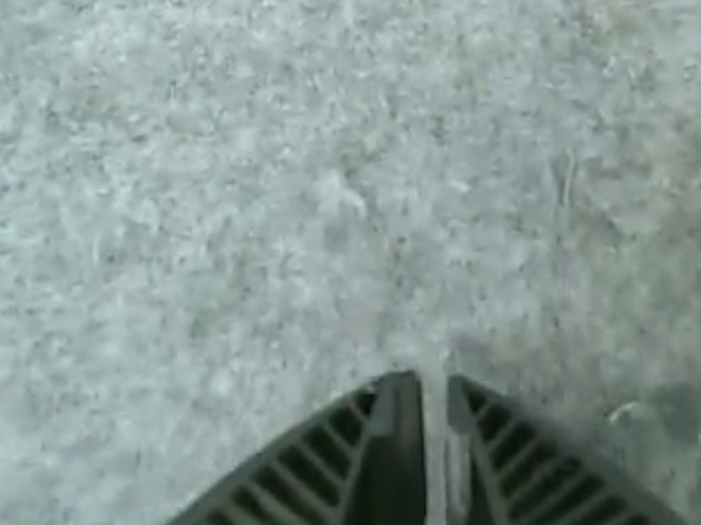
What's the z-distance of the surface at (519,86) from the camera? 19.5 cm
Need depth of the surface at (165,257) from the camera. 18.9 cm
Distance of the surface at (684,350) from the lens? 16.8 cm
Camera distance of the surface at (515,359)? 17.2 cm
